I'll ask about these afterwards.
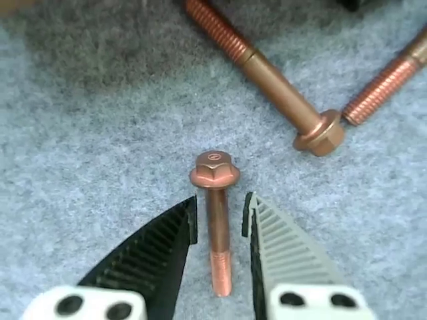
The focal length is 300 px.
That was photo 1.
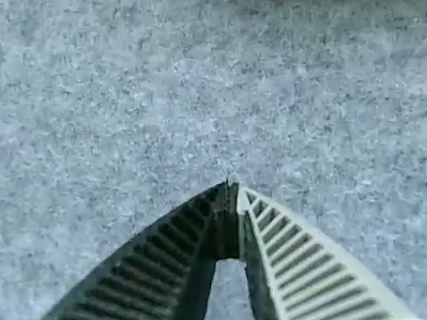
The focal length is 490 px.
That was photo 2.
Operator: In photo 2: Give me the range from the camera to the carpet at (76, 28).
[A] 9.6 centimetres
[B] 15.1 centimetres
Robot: B
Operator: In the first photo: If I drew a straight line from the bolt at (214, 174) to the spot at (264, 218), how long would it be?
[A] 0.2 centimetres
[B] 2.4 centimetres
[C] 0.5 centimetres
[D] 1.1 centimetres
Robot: B
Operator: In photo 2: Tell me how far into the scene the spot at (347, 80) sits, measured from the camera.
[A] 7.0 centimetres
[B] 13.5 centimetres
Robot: B
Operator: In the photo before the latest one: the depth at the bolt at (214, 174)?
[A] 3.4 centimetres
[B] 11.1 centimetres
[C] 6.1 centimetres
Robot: B
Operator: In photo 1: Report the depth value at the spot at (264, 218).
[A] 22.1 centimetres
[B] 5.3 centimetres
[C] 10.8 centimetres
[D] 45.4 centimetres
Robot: C
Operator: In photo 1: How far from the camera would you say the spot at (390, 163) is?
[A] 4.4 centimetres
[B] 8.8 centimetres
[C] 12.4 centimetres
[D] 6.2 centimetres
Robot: C
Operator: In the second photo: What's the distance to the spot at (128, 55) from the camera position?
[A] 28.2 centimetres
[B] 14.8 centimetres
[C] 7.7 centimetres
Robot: B
